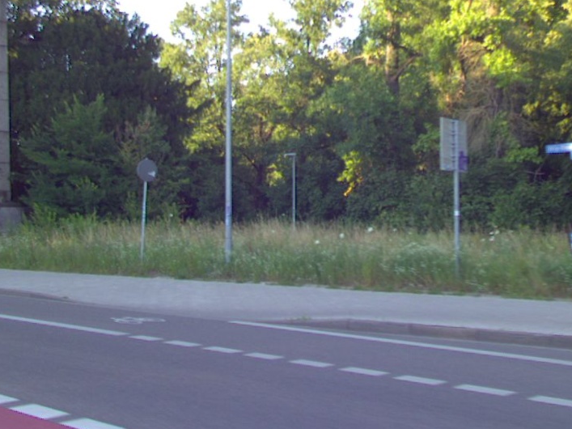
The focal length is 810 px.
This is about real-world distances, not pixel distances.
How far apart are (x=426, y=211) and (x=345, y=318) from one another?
21.1 m

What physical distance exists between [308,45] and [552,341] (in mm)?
52296

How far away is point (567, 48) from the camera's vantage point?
48678 mm

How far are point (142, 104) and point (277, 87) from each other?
822 inches

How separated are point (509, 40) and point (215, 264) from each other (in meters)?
19.1

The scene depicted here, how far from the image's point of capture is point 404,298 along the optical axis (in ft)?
49.9

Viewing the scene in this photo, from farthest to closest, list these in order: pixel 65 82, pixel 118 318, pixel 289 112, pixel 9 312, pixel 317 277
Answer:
pixel 289 112 → pixel 65 82 → pixel 317 277 → pixel 9 312 → pixel 118 318

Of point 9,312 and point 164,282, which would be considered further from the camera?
point 164,282

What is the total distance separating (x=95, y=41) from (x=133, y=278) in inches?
776

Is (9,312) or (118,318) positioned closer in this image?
(118,318)

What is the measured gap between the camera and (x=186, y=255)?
68.6ft

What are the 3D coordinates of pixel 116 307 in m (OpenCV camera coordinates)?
(-3.28, 1.75, 15.48)

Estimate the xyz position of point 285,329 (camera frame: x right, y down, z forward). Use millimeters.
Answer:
(-18, 1664, 12068)

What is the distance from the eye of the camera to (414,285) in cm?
1628

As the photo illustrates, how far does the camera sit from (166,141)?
127 ft

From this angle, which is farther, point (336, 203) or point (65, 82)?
point (336, 203)

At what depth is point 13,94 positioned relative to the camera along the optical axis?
117 feet

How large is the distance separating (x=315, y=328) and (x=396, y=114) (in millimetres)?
29652

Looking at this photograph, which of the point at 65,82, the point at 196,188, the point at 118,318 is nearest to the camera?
the point at 118,318

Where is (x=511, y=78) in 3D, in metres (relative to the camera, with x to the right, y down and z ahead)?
(8.62, -5.07, 31.02)

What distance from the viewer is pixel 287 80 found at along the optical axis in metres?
59.0

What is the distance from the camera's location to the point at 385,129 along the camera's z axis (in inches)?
1482

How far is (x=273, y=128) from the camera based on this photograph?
5936cm
